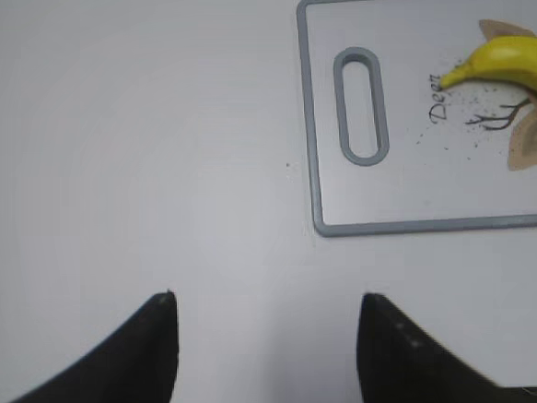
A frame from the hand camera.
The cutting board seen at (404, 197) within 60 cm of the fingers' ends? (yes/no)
yes
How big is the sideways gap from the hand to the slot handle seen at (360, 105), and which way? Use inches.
Maybe 3.3 in to the right.
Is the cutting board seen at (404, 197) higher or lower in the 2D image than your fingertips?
The cutting board seen at (404, 197) is higher in the 2D image.
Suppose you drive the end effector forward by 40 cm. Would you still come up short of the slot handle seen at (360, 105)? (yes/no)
no
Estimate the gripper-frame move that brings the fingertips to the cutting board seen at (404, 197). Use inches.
Move the gripper 4.5 in to the right, 1.9 in down and 9.7 in forward.
